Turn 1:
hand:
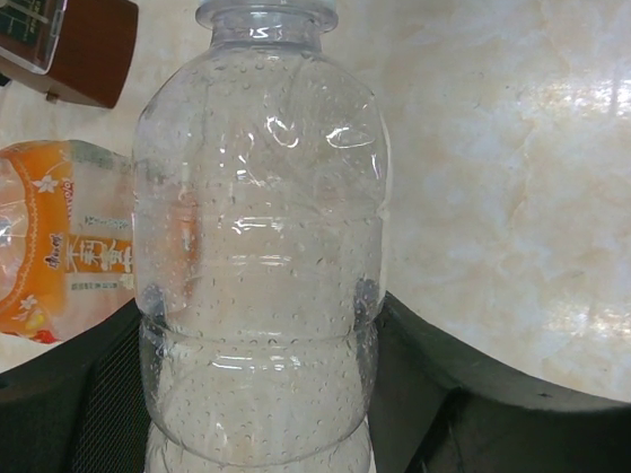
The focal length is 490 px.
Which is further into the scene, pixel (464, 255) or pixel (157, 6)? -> pixel (157, 6)
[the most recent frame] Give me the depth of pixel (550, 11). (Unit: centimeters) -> ~28.0 centimetres
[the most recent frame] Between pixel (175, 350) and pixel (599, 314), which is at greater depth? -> pixel (599, 314)
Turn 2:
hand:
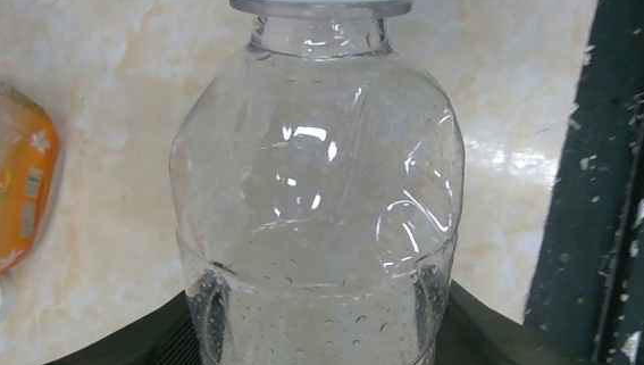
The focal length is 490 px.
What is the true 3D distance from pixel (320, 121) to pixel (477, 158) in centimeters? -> ~18.9 centimetres
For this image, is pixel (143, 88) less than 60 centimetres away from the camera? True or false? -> true
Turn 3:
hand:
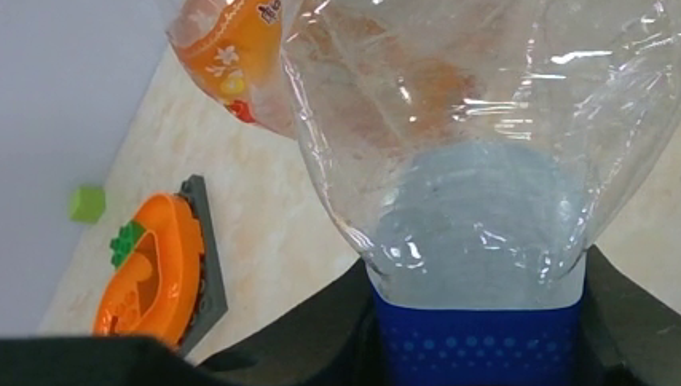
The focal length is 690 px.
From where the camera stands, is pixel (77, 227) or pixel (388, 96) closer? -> pixel (388, 96)
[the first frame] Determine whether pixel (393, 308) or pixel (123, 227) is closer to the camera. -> pixel (393, 308)
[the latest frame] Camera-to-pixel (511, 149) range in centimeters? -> ~8.9 centimetres
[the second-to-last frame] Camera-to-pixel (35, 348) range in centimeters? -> ~27.3 centimetres
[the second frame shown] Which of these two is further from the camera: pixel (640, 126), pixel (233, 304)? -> pixel (640, 126)
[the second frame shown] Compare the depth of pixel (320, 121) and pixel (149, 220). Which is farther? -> pixel (149, 220)
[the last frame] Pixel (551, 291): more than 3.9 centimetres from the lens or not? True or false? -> true
